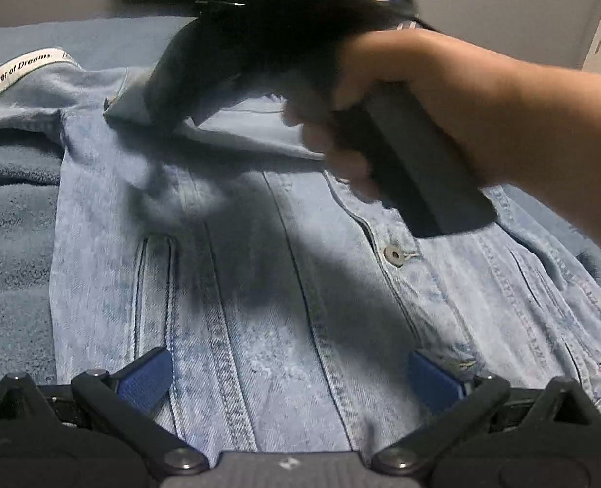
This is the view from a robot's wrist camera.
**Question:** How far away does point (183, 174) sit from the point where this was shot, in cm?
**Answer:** Somewhere near 26.5 centimetres.

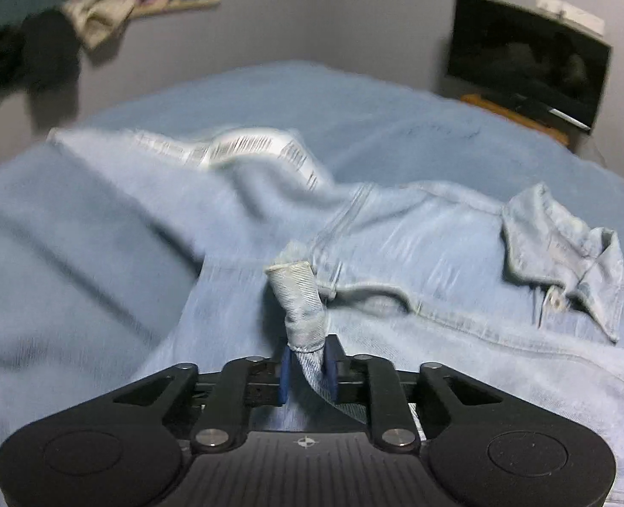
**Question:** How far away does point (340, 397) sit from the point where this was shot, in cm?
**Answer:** Somewhere near 9.1 centimetres.

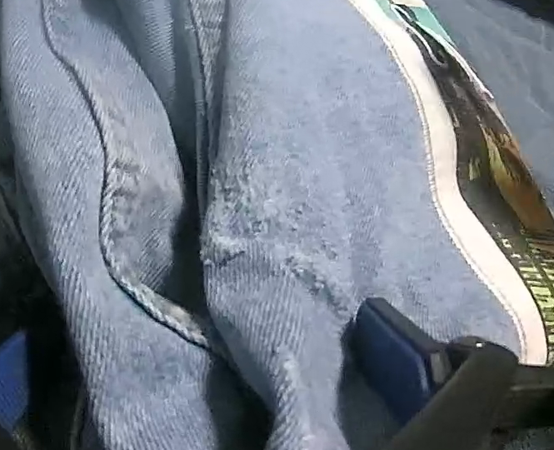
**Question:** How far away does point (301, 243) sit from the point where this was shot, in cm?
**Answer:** Somewhere near 14.1 centimetres.

